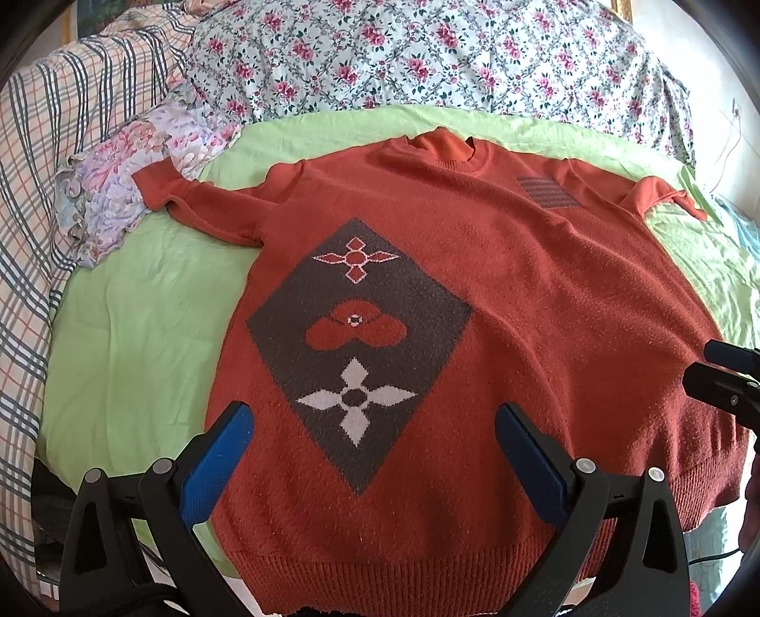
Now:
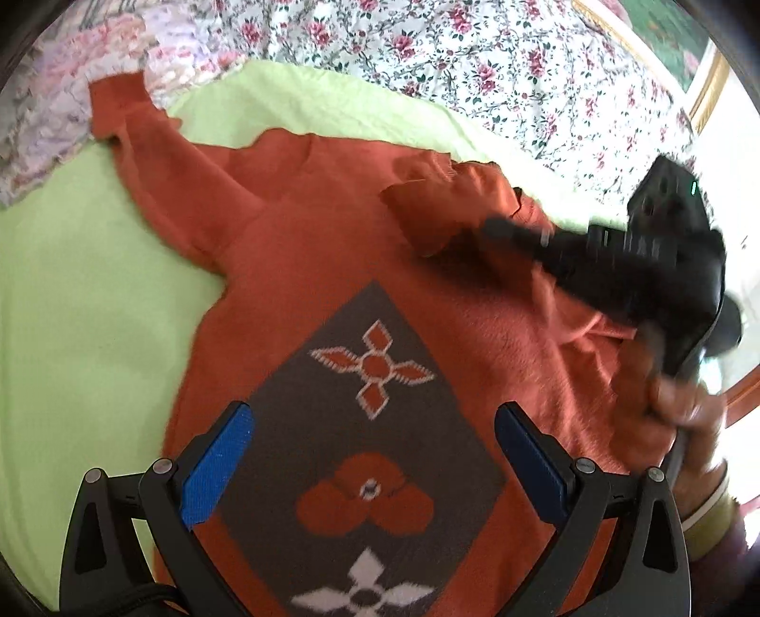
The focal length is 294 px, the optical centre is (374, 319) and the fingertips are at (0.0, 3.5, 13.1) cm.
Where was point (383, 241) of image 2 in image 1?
[358, 198]
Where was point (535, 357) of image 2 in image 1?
[498, 236]
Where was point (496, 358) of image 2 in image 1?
[456, 239]
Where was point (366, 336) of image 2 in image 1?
[348, 245]
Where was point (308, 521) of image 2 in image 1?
[311, 342]
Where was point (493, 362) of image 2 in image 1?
[453, 242]
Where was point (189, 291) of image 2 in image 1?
[242, 260]
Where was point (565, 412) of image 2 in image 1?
[540, 267]
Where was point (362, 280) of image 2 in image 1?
[344, 220]
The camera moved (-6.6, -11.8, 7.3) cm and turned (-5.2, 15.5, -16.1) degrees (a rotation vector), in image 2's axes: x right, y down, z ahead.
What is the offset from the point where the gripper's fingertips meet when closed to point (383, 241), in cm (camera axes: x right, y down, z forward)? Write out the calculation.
In image 1: (358, 198)
Lens distortion: too large to triangulate
Depth by eye: about 21.9 cm
Right of the camera = (x - centre x) * depth / focal length = (383 - 374) * 21.9 / 294 = 0.7 cm
Down from the camera = (y - centre y) * depth / focal length = (241 - 319) * 21.9 / 294 = -5.8 cm
Offset = (right, down, depth) - fingertips = (0.7, -5.8, 21.9) - (0.0, 3.5, 13.1) = (0.7, -9.3, 8.8) cm
Between the fingers? no
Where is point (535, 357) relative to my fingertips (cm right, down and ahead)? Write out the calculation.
In image 1: (498, 236)
Lens distortion: too large to triangulate
Depth by eye: about 22.1 cm
Right of the camera: about 13.7 cm
Down from the camera: about 3.3 cm
Offset = (right, down, depth) - fingertips = (13.7, 3.3, 22.1) - (0.0, 3.5, 13.1) = (13.7, -0.2, 9.0) cm
Between the fingers? no
